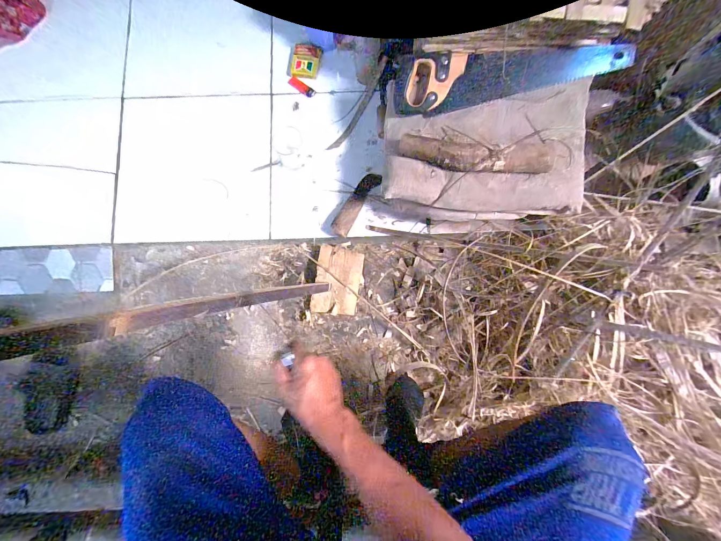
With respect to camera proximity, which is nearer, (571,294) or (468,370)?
(571,294)

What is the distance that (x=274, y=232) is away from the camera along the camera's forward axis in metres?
0.763

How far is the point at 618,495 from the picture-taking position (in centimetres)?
32.7

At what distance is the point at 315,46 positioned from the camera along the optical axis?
0.789 m

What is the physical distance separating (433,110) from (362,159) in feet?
0.687

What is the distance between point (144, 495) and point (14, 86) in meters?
1.145

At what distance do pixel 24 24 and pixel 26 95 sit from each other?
0.577ft

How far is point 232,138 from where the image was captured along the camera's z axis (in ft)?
2.604

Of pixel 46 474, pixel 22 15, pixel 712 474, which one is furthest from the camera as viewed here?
pixel 22 15

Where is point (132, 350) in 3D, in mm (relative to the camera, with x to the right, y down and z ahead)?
(-592, 207, 787)

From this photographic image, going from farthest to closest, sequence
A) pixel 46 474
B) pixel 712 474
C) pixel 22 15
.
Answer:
pixel 22 15 → pixel 46 474 → pixel 712 474

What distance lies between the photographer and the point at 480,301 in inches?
27.29

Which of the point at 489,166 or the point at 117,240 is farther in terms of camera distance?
the point at 117,240

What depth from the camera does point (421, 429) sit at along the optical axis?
74.5 cm

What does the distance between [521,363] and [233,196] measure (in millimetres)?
790

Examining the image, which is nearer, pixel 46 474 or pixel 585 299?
pixel 585 299

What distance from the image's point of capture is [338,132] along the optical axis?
78.6 centimetres

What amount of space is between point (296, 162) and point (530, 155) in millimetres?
524

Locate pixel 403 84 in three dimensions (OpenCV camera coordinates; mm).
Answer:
(88, -385, 628)

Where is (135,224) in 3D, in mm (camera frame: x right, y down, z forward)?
(-566, -117, 764)

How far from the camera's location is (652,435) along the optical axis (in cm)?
57.6

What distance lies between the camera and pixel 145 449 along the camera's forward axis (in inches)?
15.69

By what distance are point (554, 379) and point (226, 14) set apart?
3.940 feet
